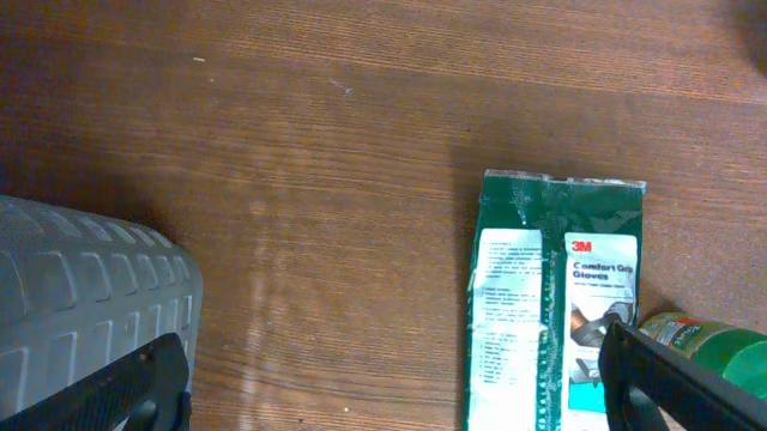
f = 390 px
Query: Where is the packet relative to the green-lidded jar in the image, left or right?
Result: left
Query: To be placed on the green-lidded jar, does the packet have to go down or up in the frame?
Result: down
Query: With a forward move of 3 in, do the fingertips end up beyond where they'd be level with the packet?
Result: No
